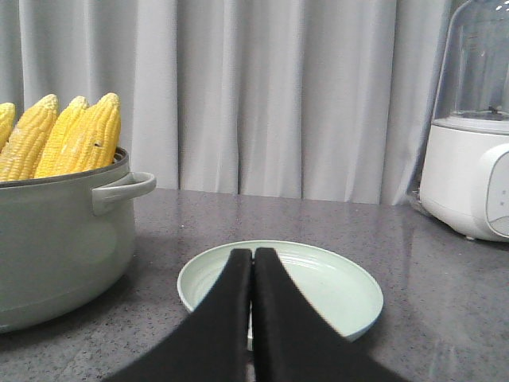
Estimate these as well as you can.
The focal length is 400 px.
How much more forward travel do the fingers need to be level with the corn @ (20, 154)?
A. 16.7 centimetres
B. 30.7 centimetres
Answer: B
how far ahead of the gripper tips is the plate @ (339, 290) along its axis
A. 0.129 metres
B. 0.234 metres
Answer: B
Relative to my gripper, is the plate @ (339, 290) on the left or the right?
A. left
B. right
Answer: B
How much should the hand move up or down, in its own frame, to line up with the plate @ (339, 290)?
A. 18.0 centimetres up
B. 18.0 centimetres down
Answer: B
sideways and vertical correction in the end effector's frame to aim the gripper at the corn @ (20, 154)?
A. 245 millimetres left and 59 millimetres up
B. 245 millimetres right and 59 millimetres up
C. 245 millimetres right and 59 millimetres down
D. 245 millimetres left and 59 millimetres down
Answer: D
